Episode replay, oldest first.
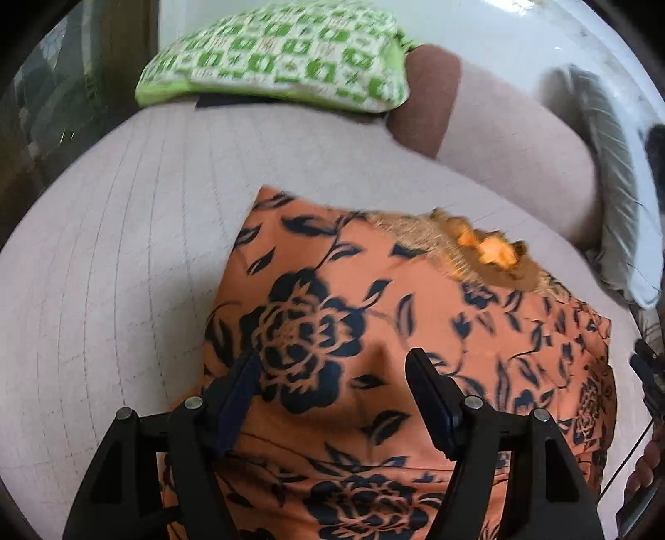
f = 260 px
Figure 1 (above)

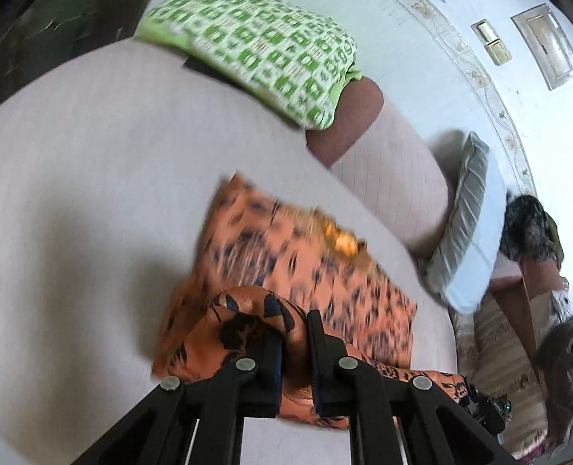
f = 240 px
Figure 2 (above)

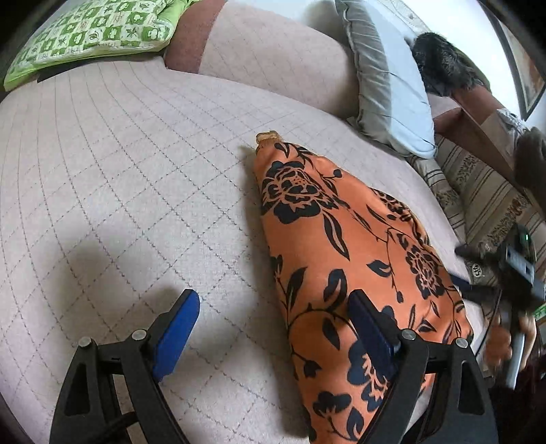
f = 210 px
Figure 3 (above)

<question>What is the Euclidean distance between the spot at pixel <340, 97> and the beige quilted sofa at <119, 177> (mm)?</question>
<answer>567 millimetres</answer>
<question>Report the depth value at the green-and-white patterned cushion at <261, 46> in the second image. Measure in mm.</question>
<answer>391 millimetres</answer>
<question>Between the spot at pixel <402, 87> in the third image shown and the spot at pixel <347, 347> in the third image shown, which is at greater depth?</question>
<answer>The spot at pixel <402, 87> in the third image shown</answer>
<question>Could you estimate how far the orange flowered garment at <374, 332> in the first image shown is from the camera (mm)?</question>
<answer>152 millimetres</answer>
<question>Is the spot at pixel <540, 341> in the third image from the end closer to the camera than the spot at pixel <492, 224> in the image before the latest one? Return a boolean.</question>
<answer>True</answer>
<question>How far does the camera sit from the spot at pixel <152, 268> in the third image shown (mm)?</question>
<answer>136 millimetres</answer>
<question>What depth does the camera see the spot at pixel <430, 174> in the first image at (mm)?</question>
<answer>372 millimetres</answer>
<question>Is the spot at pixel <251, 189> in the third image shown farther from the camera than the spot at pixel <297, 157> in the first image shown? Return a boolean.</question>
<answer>False</answer>
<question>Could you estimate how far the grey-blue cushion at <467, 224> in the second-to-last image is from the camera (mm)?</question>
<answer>596 millimetres</answer>
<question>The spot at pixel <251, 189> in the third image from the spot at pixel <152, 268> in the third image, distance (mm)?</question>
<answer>128 millimetres</answer>
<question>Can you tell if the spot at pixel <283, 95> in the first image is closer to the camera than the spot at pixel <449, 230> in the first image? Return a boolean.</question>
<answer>False</answer>
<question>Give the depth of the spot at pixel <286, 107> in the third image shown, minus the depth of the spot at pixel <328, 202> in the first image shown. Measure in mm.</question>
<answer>123 millimetres</answer>
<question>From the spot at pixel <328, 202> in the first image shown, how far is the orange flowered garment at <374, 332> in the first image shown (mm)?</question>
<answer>167 millimetres</answer>
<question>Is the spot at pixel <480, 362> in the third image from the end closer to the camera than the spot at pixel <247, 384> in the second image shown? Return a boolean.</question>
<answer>False</answer>
